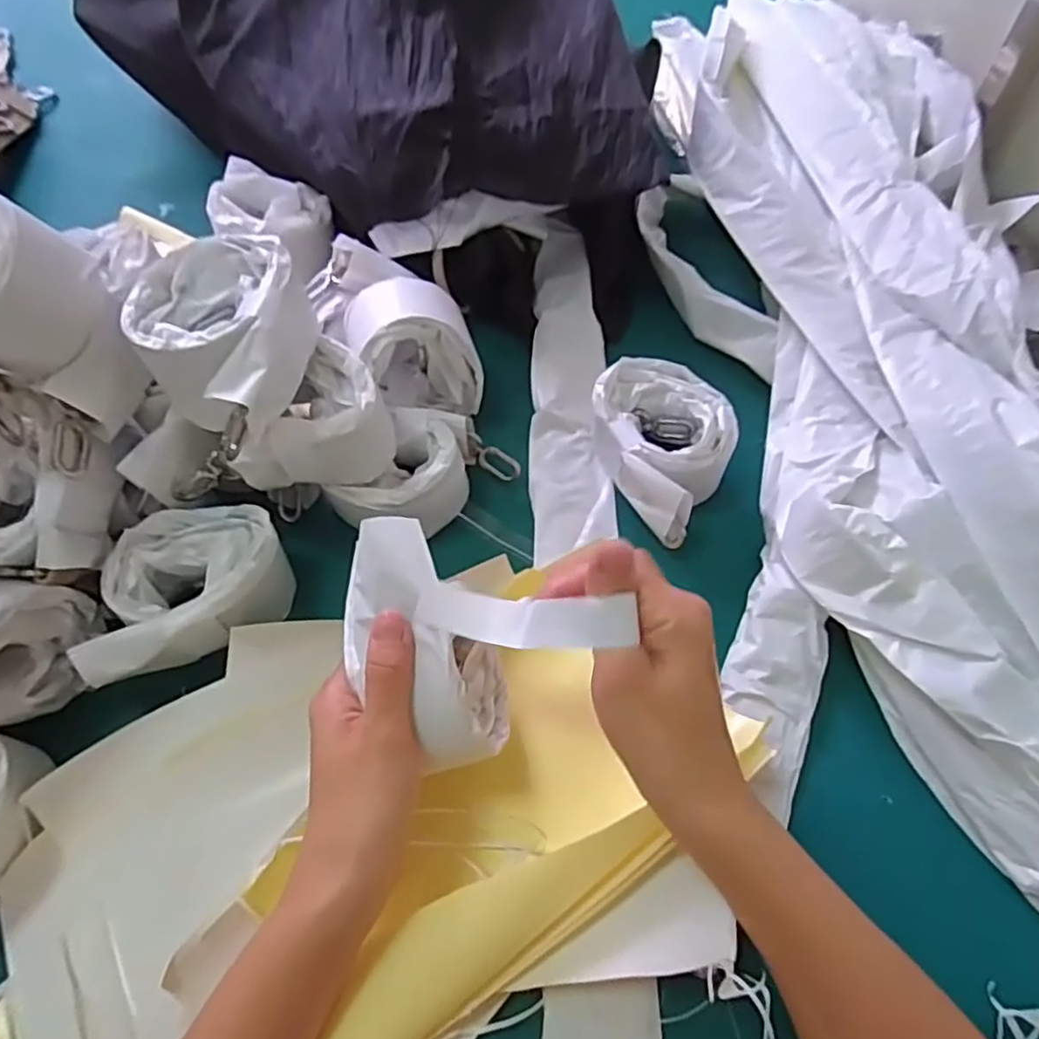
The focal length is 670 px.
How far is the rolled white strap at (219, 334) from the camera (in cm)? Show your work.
Opposite edges: (123, 333), (319, 333)
Real size ≈ 10.3 cm
Size in pixels = 319 - 123 = 196 px
Depth = focal length × real size / size in pixels = 670 × 10.3 / 196 = 35.2 cm
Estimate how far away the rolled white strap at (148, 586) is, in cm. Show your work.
Opposite edges: (67, 652), (289, 562)
Real size ≈ 13.4 cm
Size in pixels = √((289 - 67)² + (652 - 562)²) = 240 px
Depth = focal length × real size / size in pixels = 670 × 13.4 / 240 = 37.4 cm
